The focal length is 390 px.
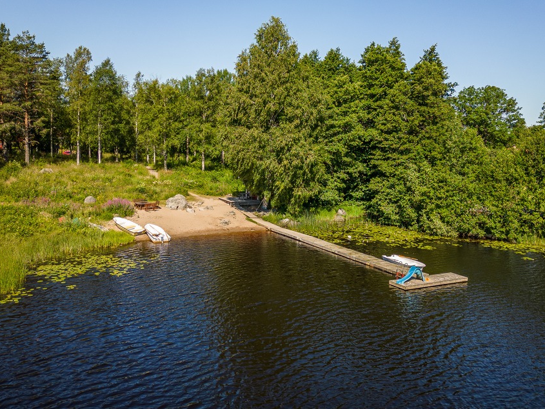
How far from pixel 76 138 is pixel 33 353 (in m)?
59.3

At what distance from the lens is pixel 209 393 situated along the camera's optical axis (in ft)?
42.5

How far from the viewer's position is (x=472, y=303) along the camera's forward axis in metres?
20.0

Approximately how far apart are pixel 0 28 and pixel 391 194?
73.1m

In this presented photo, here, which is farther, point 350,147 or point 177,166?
point 177,166

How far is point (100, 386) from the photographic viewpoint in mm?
13527

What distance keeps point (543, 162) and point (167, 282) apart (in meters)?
33.2

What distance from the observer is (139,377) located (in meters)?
14.0

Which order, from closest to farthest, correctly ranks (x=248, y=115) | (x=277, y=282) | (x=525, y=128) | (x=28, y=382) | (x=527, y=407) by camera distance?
1. (x=527, y=407)
2. (x=28, y=382)
3. (x=277, y=282)
4. (x=248, y=115)
5. (x=525, y=128)

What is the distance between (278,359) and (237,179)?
52358mm

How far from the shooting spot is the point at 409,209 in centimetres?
3973

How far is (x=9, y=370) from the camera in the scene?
14563 millimetres

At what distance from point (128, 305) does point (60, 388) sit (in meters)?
7.22

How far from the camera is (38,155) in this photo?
7097 centimetres

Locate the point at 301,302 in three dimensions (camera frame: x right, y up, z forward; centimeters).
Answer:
(158, -524, 2064)

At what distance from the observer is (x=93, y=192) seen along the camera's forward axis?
47.8m

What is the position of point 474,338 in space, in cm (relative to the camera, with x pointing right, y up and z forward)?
(873, -577, 1626)

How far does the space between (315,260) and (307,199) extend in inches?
734

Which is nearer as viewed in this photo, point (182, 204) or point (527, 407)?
point (527, 407)

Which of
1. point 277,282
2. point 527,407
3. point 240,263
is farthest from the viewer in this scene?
point 240,263

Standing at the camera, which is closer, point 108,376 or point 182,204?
point 108,376

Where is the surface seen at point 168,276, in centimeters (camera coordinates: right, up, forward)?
(-666, -463, 2550)

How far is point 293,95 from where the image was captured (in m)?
43.9
